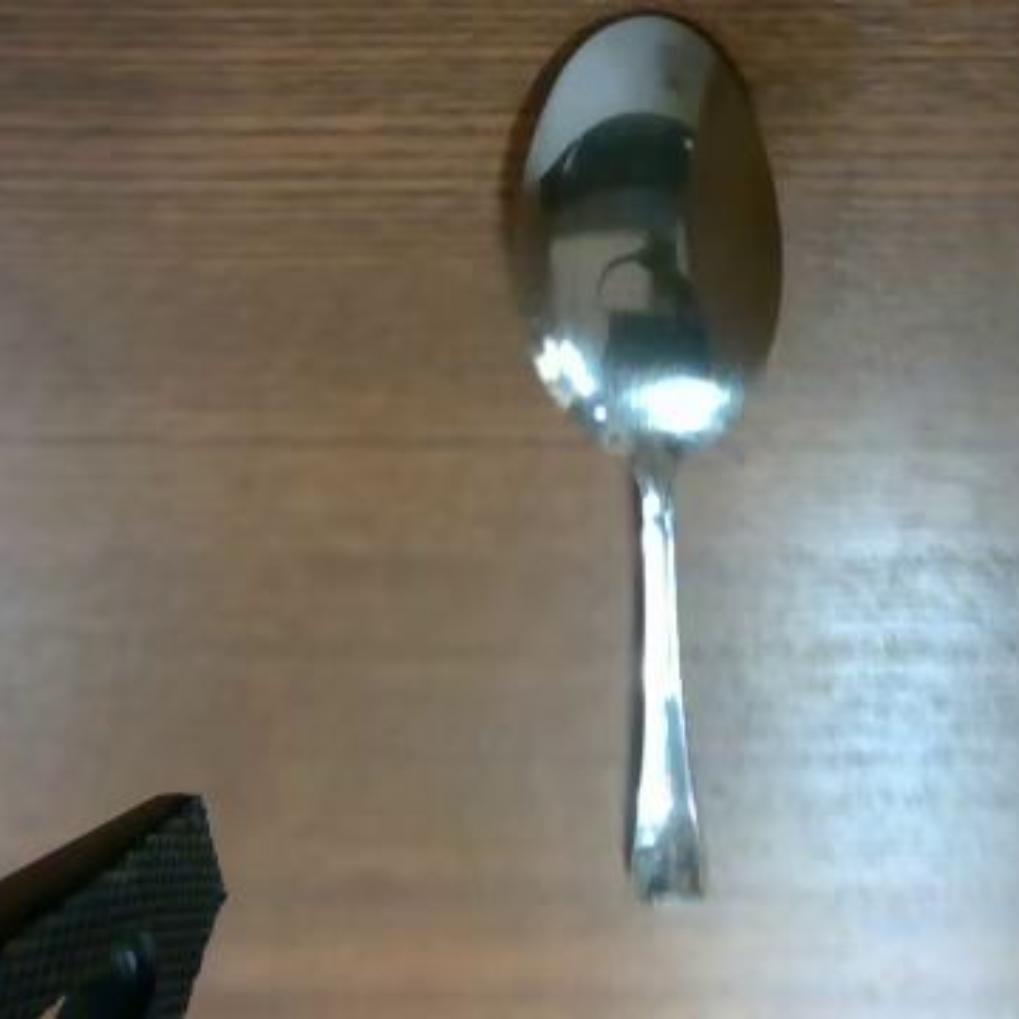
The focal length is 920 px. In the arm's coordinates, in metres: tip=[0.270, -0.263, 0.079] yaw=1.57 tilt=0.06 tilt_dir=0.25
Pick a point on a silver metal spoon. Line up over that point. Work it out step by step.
Silver metal spoon: pixel (649, 284)
Spot straight below the gripper: (641, 479)
Gap right in the image ≈ 0.001 m
Gap up in the image ≈ 0.039 m
Image right, in the arm's axes = (cos(yaw), sin(yaw)) = (cos(1.57), sin(1.57)) = (0.001, 1.000)
Image up, in the arm's axes = (-sin(yaw), cos(yaw)) = (-1.000, 0.001)
Move = gap right × image right + gap up × image up = 0.001 × (0.001, 1.000) + 0.039 × (-1.000, 0.001) = (-0.039, 0.001) m
Goal = tip + move = (0.270, -0.263) + (-0.039, 0.001) = (0.231, -0.262) m
Distance to move = √((-0.039)² + 0.001²) = 0.039 m
Lined up to begin with (within 0.02 m)? 0.039 ≥ 0.02, so no
